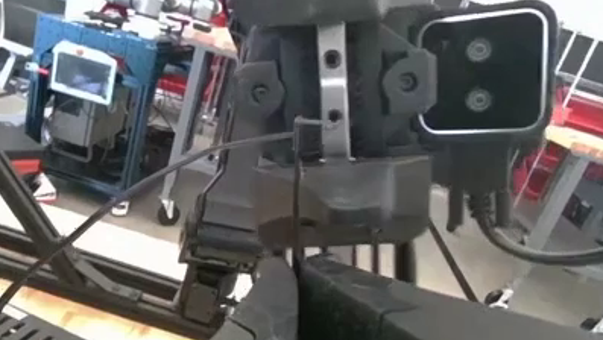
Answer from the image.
Looking at point column 385, row 254 and point column 169, row 199, what sits nearer the lens is point column 385, row 254.
Point column 600, row 192 appears at a camera distance of 3.52 metres.
Ranking point column 552, row 307 and point column 596, row 147 by depth, the farther comes out as point column 552, row 307.
The distance between the lens and point column 84, row 201 is 2.35 metres.
The z-distance from the camera to point column 570, row 140 is 2.63 metres.
